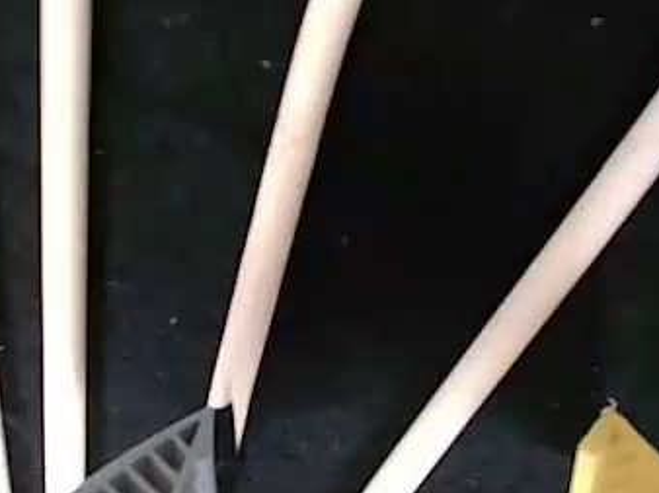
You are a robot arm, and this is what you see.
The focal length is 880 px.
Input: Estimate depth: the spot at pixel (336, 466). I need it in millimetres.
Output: 131
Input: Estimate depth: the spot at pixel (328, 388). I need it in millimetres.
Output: 127
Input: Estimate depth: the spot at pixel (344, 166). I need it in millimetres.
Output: 117
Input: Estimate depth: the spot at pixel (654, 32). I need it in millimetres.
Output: 107
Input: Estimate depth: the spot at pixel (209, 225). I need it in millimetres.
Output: 121
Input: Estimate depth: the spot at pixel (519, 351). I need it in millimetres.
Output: 121
